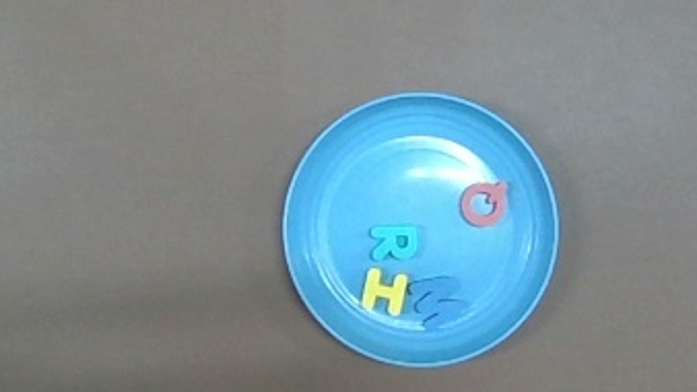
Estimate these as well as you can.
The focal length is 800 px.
Measure the width of the blue plate seen at (421, 207) from the image.
197 millimetres.
From this vantage point, how far off is the blue plate seen at (421, 207)?
590 millimetres.
